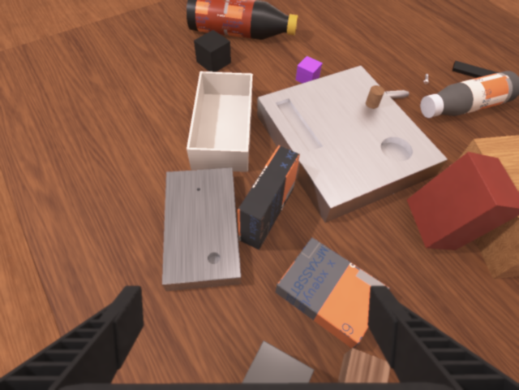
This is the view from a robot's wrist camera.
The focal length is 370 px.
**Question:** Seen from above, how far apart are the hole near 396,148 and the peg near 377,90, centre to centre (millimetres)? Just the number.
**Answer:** 79

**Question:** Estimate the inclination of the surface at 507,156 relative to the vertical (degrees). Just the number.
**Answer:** 90

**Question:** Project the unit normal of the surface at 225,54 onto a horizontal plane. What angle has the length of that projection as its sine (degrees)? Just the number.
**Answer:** 90

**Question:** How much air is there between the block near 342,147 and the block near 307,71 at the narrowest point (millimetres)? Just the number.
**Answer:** 21

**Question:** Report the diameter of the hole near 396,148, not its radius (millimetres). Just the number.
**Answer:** 39

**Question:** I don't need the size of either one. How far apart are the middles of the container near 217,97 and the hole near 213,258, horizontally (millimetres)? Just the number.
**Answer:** 198

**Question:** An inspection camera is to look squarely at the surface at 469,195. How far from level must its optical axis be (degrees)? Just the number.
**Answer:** 21

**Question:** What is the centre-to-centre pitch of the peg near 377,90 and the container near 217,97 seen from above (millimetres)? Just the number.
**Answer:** 201

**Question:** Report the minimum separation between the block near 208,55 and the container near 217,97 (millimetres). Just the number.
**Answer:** 45

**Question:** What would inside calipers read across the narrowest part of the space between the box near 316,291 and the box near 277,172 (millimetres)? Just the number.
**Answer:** 42

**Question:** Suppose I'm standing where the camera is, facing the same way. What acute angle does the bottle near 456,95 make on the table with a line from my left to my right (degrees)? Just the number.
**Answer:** 20

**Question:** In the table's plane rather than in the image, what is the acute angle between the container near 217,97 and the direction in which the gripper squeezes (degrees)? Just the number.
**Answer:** 88

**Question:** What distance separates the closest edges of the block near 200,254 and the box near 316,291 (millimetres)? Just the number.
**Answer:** 37

